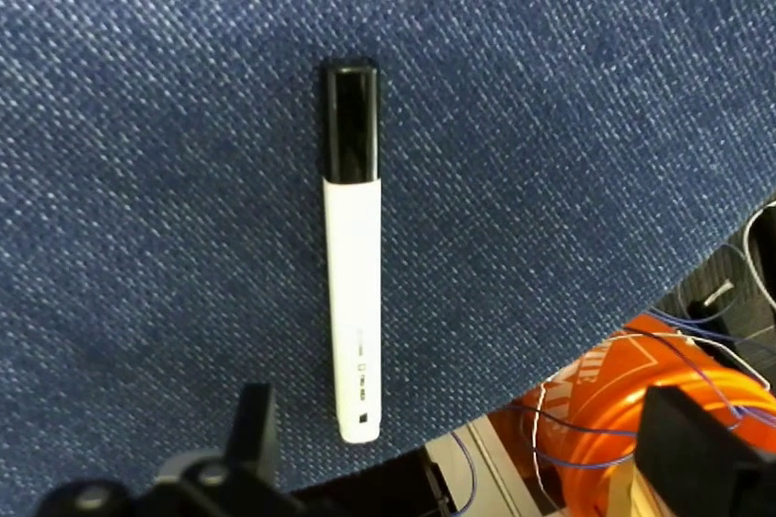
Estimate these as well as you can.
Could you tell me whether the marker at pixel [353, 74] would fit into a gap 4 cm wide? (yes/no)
yes
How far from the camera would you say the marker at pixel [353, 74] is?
I'd say 19.6 cm.
